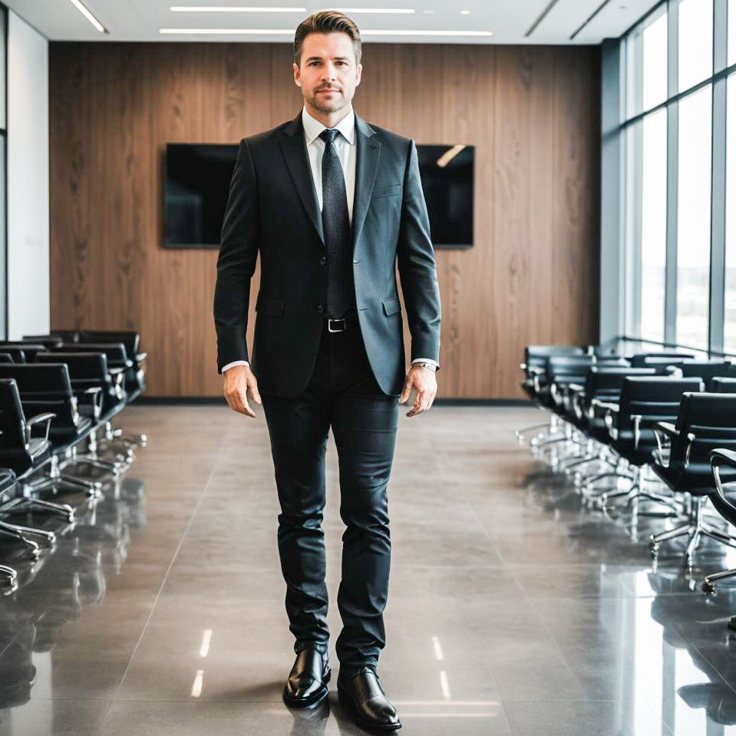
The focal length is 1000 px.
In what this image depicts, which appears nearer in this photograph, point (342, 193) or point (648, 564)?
point (342, 193)

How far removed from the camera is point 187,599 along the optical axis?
3956mm

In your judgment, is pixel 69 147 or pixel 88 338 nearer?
pixel 88 338

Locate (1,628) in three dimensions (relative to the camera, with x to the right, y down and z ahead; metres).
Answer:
(-1.31, 0.93, 3.56)

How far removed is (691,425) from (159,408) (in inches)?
294

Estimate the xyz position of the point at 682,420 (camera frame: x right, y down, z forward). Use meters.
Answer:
(1.43, 0.24, 4.57)

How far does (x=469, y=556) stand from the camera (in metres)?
4.72

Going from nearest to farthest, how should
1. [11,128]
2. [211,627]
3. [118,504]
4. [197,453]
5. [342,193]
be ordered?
[342,193] → [211,627] → [118,504] → [197,453] → [11,128]

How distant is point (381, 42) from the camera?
36.3 feet

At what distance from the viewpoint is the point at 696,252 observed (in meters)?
8.60

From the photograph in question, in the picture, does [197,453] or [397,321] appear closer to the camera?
[397,321]

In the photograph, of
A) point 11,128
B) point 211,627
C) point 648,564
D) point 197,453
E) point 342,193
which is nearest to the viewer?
point 342,193

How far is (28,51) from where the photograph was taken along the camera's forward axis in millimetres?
10317

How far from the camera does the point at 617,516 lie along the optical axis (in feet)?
18.7

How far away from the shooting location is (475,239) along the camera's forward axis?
11302mm

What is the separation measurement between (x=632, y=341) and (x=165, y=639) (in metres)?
8.20

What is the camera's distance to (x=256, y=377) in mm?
2826

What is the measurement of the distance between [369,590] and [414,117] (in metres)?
9.12

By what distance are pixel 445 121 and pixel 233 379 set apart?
9094 mm

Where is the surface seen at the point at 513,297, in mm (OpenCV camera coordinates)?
(1644, -800, 11338)

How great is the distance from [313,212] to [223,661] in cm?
151

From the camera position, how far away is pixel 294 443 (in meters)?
2.81

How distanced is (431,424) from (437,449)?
154 centimetres
